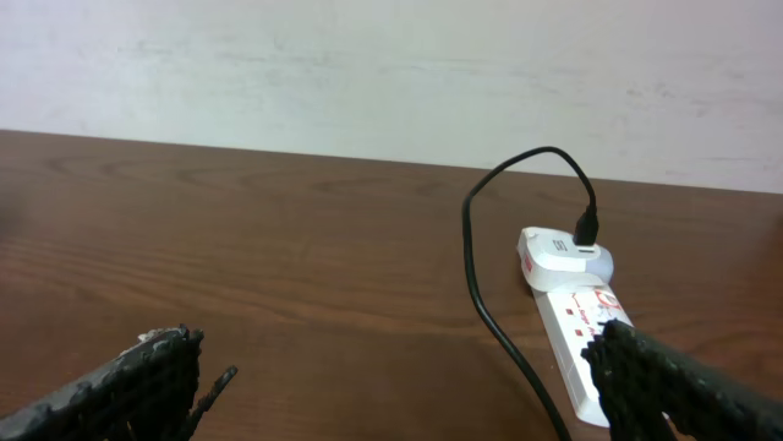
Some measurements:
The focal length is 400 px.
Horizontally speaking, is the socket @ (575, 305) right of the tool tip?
yes
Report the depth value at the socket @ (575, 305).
Somewhere near 0.317m.
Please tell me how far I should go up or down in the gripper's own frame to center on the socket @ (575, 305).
The gripper should go 0.124m down.
